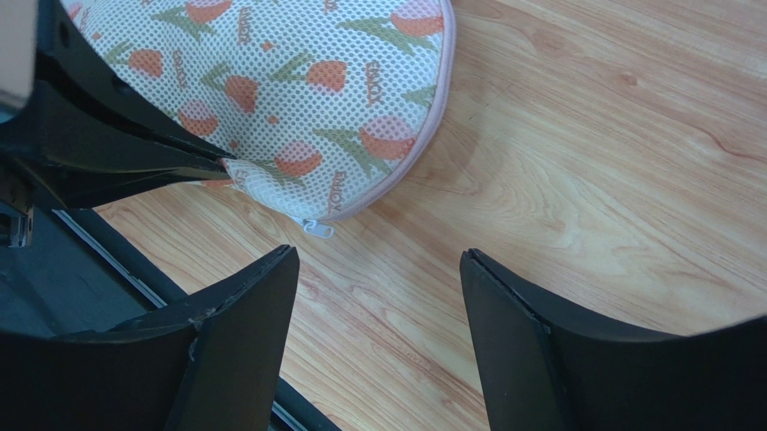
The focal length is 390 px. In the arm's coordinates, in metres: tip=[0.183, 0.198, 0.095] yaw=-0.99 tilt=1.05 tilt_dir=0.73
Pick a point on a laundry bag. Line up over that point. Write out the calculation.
Laundry bag: at (304, 81)
Going straight down, the gripper lands at: (414, 264)
Offset right in the picture ~ -0.046 m
Offset up in the picture ~ 0.094 m
Picture right, in the arm's axes = (cos(yaw), sin(yaw)) = (cos(-0.99), sin(-0.99)) = (0.549, -0.836)
Picture up, in the arm's axes = (-sin(yaw), cos(yaw)) = (0.836, 0.549)
Move = offset right * picture right + offset up * picture up = -0.046 * (0.549, -0.836) + 0.094 * (0.836, 0.549) = (0.053, 0.090) m
Goal = tip + move = (0.183, 0.198) + (0.053, 0.090) = (0.236, 0.288) m
Length of the move = sqrt(0.053**2 + 0.090**2) = 0.104 m
Lined up to begin with (within 0.02 m)? 0.104 >= 0.02, so no
